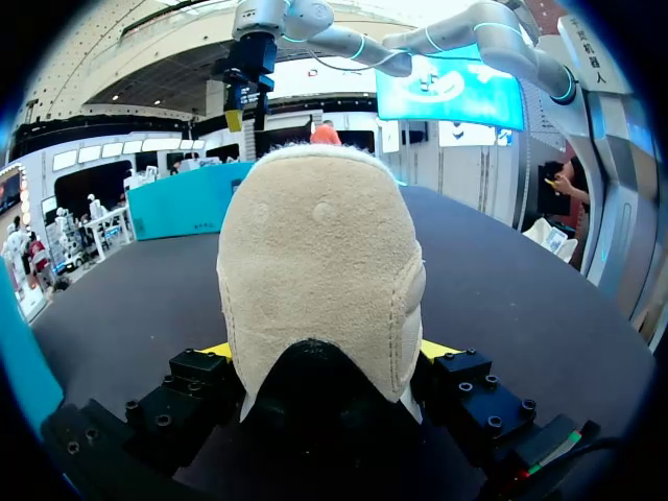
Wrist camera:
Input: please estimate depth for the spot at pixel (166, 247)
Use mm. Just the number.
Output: 354
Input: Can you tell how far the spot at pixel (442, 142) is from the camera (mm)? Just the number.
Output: 4079
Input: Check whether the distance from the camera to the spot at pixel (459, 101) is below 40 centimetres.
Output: no
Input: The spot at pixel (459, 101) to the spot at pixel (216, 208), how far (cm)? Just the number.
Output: 150.7
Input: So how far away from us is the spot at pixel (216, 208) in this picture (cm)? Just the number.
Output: 39.4
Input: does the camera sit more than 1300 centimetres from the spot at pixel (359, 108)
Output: no
